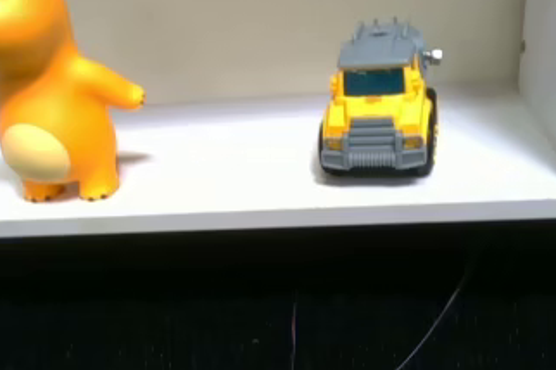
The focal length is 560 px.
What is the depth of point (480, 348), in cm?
33.4
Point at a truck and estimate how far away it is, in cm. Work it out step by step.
Pixel: (377, 104)
Opposite edges: (374, 173), (386, 20)
Size in pixels = √((386 - 374)² + (173 - 20)²) = 153 px
Actual size ≈ 8.4 cm
Depth = focal length · actual size / size in pixels = 560 · 8.4 / 153 = 30.7 cm
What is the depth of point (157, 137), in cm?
41.9
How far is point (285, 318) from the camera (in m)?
0.378
